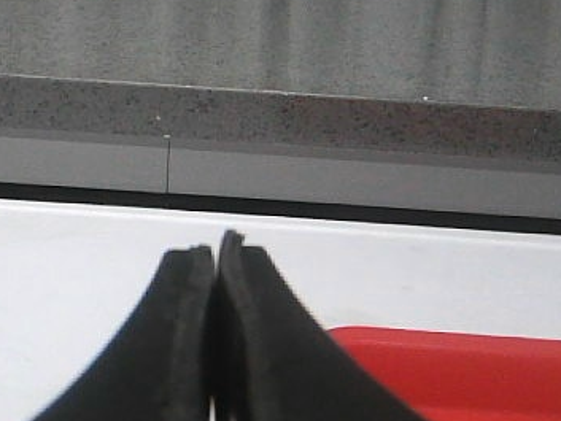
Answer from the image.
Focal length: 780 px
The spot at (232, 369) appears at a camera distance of 10.1 centimeters.
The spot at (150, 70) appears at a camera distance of 55.4 centimeters.
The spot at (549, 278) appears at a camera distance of 53.6 centimeters.
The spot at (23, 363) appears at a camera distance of 41.1 centimeters.
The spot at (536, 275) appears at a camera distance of 53.9 centimeters.
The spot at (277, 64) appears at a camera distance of 59.4 centimeters.
